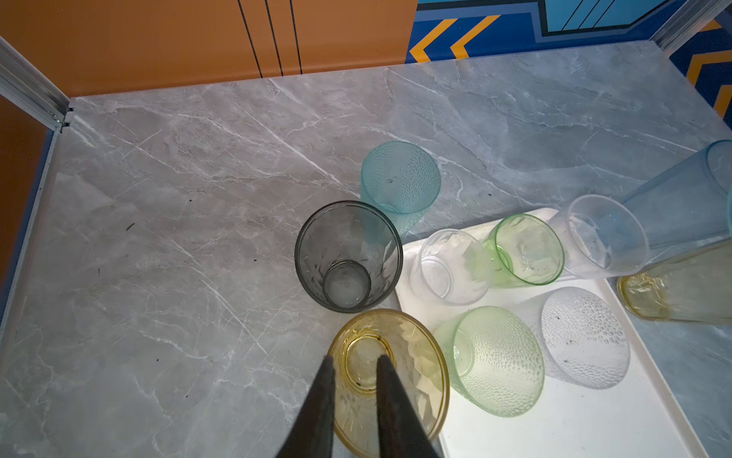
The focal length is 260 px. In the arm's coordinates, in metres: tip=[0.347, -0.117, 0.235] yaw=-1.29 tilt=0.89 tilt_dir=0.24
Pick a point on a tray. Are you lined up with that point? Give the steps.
Tray: at (629, 420)
Spot straight below the gripper: (343, 357)
Gap right in the image ≈ 0.318 m
Gap up in the image ≈ -0.062 m
Image right, in the arm's axes = (cos(yaw), sin(yaw)) = (cos(-1.29), sin(-1.29)) = (0.277, -0.961)
Image up, in the arm's axes = (-sin(yaw), cos(yaw)) = (0.961, 0.277)
Move = gap right · image right + gap up · image up = 0.318 · (0.277, -0.961) + (-0.062) · (0.961, 0.277) = (0.029, -0.323) m
Target = tip + move = (0.347, -0.117) + (0.029, -0.323) = (0.376, -0.440) m
Length of the move = √(0.029² + (-0.323)²) = 0.324 m
Lined up (within 0.02 m)? 0.324 ≥ 0.02, so no
